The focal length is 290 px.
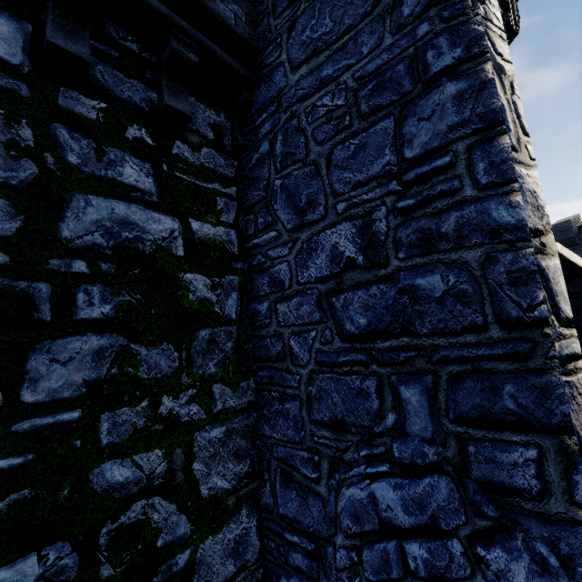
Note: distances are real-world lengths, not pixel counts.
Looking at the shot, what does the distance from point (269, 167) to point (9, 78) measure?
2.42m

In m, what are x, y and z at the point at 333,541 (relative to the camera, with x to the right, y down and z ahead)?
(0.39, 2.30, 2.67)

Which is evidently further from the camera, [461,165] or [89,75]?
[89,75]

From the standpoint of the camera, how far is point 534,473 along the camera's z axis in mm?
1818

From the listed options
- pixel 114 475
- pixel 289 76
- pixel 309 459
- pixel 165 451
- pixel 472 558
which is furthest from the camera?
pixel 289 76

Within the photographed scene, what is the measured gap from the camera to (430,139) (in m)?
2.35

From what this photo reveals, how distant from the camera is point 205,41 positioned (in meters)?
3.42

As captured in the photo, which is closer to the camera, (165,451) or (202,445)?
(165,451)

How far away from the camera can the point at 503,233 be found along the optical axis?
6.68ft

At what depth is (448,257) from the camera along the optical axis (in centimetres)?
221

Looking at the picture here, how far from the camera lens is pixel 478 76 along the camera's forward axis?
2.22 m

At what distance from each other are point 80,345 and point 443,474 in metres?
3.00

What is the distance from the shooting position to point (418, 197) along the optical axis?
2.39 m

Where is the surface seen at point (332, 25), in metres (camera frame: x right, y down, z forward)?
(0.44, -2.85, 3.13)

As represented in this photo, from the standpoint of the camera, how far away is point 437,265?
7.40 feet

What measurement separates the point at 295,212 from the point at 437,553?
314 cm

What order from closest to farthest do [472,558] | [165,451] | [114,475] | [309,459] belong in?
[472,558], [114,475], [165,451], [309,459]

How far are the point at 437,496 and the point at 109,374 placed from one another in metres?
2.75

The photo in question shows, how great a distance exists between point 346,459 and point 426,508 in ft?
2.51

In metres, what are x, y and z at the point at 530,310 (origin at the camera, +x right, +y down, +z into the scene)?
(1.59, 0.13, 1.93)

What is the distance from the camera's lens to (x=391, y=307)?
2.49m

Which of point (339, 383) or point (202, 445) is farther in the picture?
point (202, 445)

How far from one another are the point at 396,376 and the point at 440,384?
1.13 ft
